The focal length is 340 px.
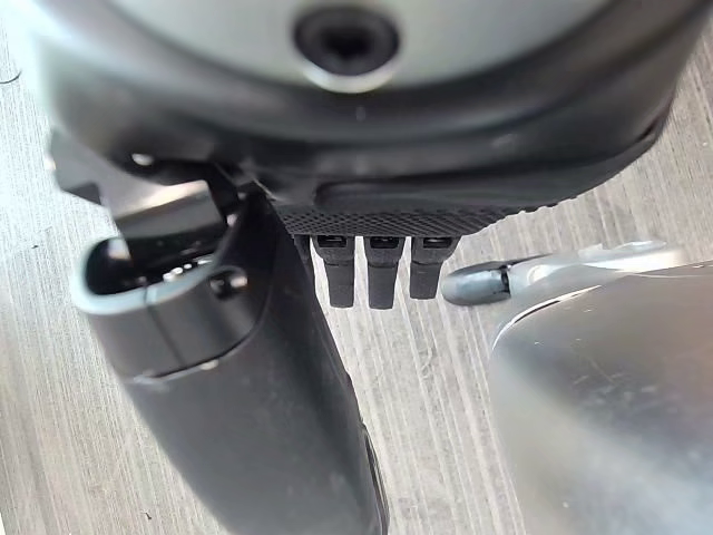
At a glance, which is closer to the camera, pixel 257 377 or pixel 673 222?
pixel 257 377

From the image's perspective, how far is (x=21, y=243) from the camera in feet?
2.57

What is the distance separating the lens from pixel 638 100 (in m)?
0.05

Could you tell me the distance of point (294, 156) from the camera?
5.2cm

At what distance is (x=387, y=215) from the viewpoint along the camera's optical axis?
8.7 centimetres

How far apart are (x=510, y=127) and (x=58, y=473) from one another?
1057 millimetres

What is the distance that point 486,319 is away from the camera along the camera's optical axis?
567mm

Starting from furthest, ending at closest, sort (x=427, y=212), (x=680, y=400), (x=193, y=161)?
(x=680, y=400), (x=427, y=212), (x=193, y=161)

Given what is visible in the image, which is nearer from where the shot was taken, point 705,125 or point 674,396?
point 674,396

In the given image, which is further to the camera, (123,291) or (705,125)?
(705,125)

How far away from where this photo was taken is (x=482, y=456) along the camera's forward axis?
1.853 ft

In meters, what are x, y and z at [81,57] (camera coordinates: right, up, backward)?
(-0.034, 0.027, -0.041)

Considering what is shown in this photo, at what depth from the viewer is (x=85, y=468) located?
712 millimetres

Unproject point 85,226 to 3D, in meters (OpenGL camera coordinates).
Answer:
(-0.587, 0.116, -0.730)

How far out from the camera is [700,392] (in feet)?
0.37

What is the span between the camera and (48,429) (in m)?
0.74

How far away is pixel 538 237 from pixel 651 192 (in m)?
0.18

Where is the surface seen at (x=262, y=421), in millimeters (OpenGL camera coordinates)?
(-17, -26, -61)

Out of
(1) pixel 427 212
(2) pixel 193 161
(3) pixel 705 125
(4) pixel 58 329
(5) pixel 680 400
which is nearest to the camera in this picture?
(2) pixel 193 161

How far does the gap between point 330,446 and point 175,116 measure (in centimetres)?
6.8

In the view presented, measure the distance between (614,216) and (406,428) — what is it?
0.49m

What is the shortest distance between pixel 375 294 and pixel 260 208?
4.76 inches

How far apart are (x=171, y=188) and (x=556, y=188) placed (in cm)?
6.7
